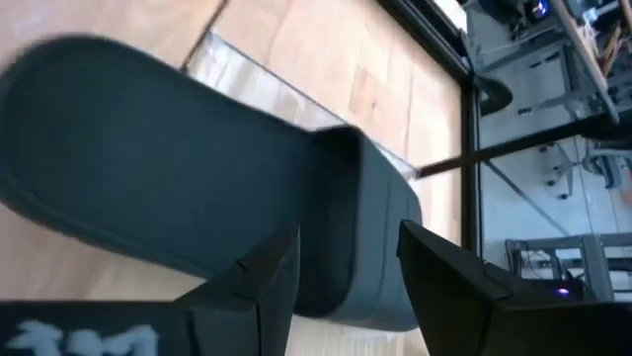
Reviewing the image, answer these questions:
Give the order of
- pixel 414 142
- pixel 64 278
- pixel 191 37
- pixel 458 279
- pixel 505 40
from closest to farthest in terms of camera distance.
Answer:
1. pixel 458 279
2. pixel 64 278
3. pixel 191 37
4. pixel 414 142
5. pixel 505 40

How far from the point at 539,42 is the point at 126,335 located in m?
3.210

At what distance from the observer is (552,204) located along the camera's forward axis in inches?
127.16

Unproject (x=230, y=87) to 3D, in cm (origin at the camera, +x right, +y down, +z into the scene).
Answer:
(-6.4, -6.8, 23.5)

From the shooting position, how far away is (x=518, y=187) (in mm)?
2789

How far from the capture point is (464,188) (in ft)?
1.365

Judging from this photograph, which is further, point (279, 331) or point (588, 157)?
point (588, 157)

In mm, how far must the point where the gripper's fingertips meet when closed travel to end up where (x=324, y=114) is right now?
197

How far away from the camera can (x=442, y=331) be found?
2.98 inches

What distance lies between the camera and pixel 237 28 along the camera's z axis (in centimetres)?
25.0

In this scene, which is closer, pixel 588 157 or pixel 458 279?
pixel 458 279

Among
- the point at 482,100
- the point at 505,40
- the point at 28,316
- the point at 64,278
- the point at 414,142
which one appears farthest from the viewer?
the point at 505,40

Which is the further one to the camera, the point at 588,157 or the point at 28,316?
the point at 588,157

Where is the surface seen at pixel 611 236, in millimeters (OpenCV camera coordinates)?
(1891, 365, 2046)

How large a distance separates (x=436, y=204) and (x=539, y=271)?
258.3 cm

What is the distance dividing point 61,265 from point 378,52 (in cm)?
34.4

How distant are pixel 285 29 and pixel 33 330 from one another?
28.9cm

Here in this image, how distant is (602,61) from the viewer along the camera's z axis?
216.0 centimetres

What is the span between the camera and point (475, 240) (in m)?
0.381

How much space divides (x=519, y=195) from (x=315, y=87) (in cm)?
305.6

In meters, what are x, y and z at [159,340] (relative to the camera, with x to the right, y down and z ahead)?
(-0.018, 0.018, 0.036)

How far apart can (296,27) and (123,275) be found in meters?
0.241

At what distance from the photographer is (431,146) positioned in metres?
0.394

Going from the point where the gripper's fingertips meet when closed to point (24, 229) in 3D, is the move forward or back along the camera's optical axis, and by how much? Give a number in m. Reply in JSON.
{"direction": "forward", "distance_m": 0.039}

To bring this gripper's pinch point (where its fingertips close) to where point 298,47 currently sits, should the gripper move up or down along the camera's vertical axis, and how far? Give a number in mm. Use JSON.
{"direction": "up", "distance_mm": 137}

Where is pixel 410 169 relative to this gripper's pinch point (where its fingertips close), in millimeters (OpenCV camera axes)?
(92, -30, 245)

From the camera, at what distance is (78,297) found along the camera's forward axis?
0.155 metres
